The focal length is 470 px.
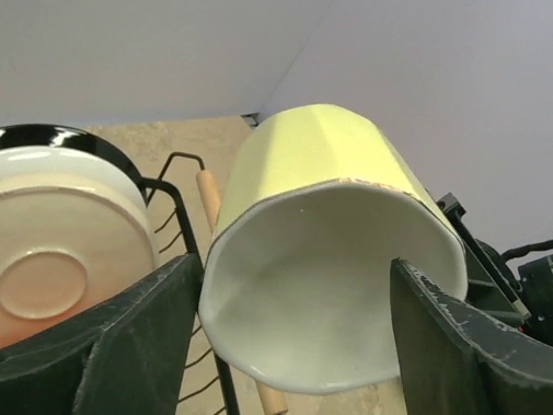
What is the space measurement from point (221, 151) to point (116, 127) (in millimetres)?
189

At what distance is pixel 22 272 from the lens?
428mm

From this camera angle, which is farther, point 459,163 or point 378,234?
point 459,163

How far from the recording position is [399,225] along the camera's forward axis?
15.5cm

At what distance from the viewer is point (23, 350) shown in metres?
0.082

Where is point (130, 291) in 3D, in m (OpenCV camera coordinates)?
(-0.034, 0.020, 0.115)

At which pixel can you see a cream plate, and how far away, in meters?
[10, 252], 0.415 meters

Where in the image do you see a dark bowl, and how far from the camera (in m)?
(29, 135), 0.422 m

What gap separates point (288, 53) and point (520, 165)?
490 millimetres

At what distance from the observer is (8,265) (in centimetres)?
41.8

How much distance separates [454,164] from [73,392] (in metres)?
0.803

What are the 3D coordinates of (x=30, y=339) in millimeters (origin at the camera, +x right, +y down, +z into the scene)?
(-44, 24, 89)

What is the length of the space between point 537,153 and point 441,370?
0.733 m

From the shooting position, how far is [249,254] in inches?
6.33

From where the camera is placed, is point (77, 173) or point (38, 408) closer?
point (38, 408)

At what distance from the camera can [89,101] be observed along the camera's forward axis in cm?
72.2

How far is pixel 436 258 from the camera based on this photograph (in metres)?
0.149

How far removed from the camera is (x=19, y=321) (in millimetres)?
446

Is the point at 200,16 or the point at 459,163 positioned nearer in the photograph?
the point at 200,16
